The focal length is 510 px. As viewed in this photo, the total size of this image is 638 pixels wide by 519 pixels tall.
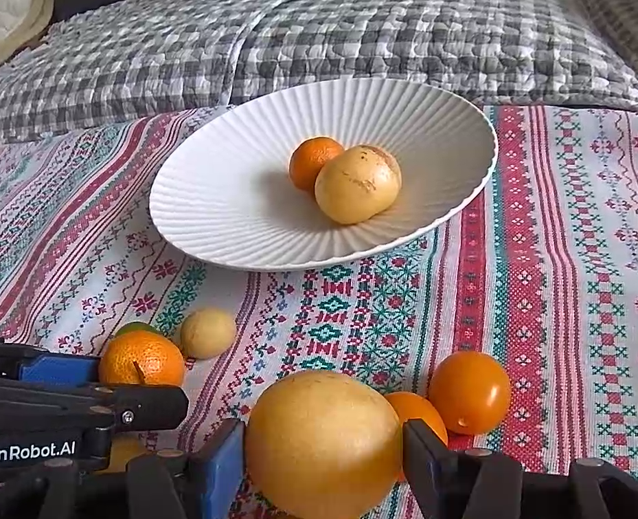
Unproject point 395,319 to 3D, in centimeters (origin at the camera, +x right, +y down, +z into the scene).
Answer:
(3.7, 2.8, 24.4)

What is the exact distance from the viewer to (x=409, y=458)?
0.392ft

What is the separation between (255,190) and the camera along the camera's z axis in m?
0.336

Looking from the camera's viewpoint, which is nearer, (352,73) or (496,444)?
(496,444)

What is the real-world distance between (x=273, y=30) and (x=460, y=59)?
0.187 meters

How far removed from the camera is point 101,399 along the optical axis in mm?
153

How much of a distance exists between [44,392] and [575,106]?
14.78 inches

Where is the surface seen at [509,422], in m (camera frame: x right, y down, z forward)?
(0.078, 0.065, 0.191)

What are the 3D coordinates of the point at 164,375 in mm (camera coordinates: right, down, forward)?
(-66, 48, 206)

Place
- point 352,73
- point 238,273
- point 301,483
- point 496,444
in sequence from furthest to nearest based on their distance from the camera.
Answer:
point 352,73, point 238,273, point 496,444, point 301,483

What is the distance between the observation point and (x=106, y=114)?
501mm

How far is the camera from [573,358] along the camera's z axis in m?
0.208

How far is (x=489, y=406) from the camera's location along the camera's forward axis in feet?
0.589

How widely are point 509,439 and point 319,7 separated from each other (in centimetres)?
46.9

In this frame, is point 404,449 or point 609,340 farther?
point 609,340

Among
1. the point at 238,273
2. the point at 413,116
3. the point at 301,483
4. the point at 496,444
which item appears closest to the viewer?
the point at 301,483

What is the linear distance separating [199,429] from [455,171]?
0.192 metres

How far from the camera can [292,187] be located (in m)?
0.338

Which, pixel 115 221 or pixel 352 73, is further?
pixel 352 73

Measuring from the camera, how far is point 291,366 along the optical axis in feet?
0.785

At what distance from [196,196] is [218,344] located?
11.5cm

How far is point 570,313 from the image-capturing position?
0.725 ft

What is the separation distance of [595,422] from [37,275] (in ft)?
1.140
